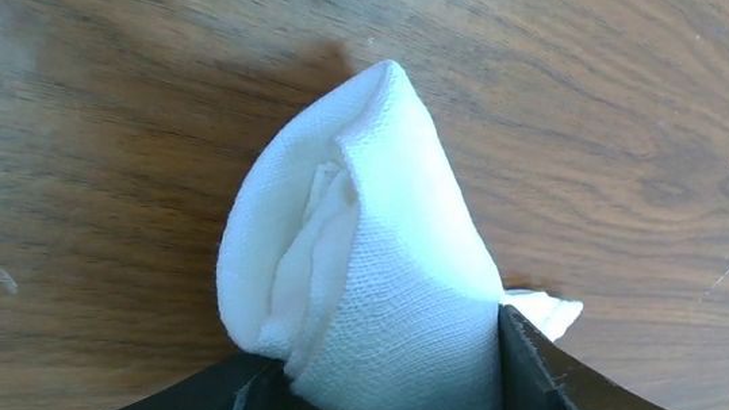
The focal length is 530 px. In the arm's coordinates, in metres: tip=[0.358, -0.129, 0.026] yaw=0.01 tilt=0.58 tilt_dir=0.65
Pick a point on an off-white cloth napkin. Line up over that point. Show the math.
Off-white cloth napkin: at (359, 276)
Going straight down, the gripper lands at: (412, 313)
Error right in the image ≈ -0.025 m
Error up in the image ≈ 0.037 m
Image right, in the arm's axes = (cos(yaw), sin(yaw)) = (cos(0.01), sin(0.01)) = (1.000, 0.010)
Image up, in the arm's axes = (-sin(yaw), cos(yaw)) = (-0.010, 1.000)
Move = error right × image right + error up × image up = -0.025 × (1.000, 0.010) + 0.037 × (-0.010, 1.000) = (-0.025, 0.037) m
Goal = tip + move = (0.358, -0.129) + (-0.025, 0.037) = (0.333, -0.092) m
Length of the move = √((-0.025)² + 0.037²) = 0.045 m
Lined up before moving (within 0.02 m)? 0.045 ≥ 0.02, so no
